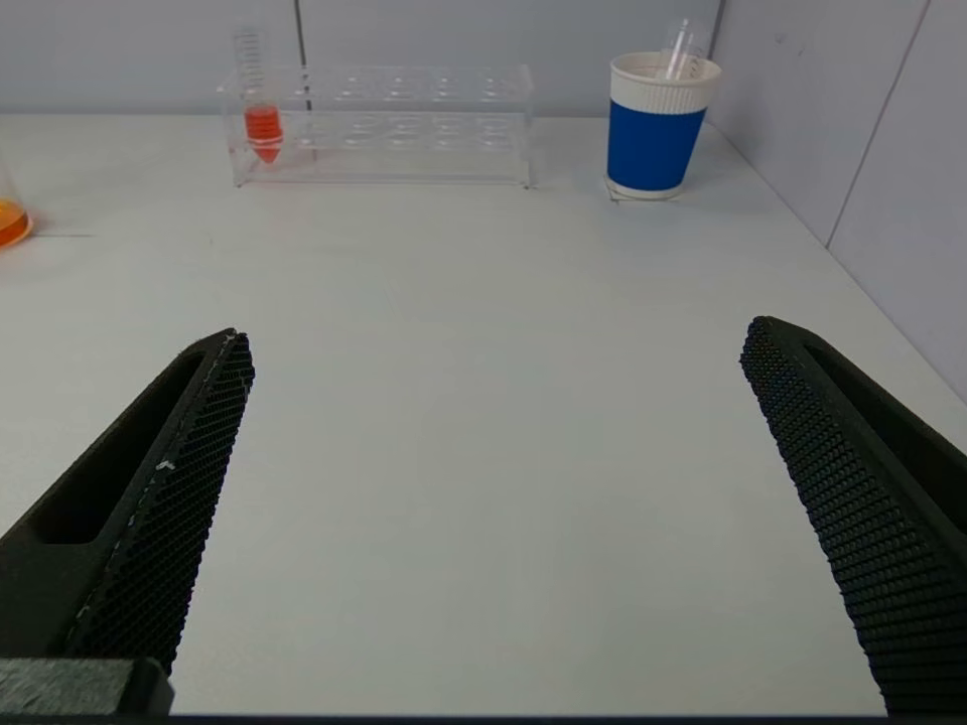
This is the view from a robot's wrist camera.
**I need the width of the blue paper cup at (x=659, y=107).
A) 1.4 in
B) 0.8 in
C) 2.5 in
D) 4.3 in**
C)

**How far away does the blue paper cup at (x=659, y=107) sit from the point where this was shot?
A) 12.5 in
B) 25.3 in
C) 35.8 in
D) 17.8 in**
D)

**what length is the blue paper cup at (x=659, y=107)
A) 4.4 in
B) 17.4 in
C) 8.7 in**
A)

